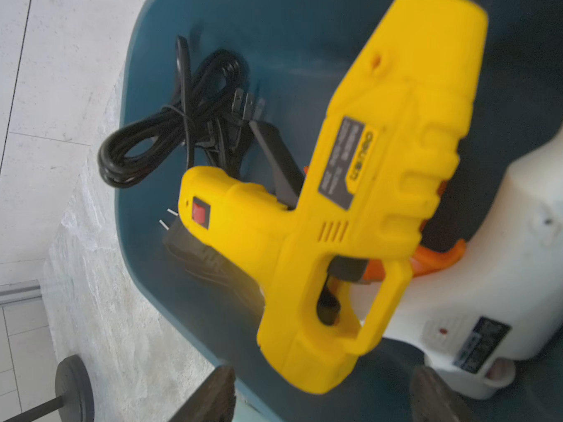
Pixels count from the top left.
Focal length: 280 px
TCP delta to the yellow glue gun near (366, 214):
1.1 cm to the right / 5.7 cm up / 0.1 cm forward.
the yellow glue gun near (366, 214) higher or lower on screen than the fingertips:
Higher.
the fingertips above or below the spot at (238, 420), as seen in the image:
Above.
